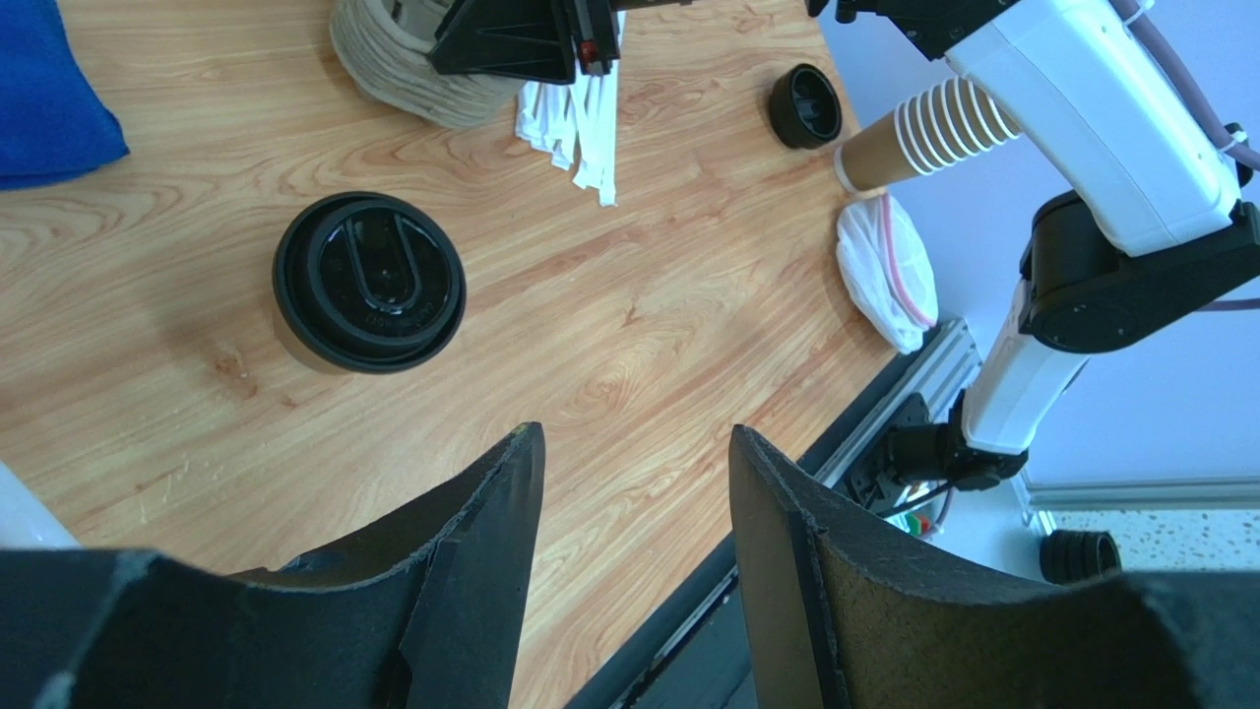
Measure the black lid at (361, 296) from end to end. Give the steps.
Actual size ~ 8.2 cm
Edge pixels: (325, 358), (414, 208)
Size in pixels = sqrt((414 - 325)**2 + (358 - 208)**2) = 174 px
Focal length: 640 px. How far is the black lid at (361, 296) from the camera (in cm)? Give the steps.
Depth = focal length * actual size / size in pixels = 640 * 8.2 / 174 = 30.2 cm
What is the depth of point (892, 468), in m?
0.710
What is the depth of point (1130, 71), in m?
0.293
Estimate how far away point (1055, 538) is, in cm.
92.0
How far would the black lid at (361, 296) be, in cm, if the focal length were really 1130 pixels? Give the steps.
Depth = focal length * actual size / size in pixels = 1130 * 8.2 / 174 = 53.3 cm
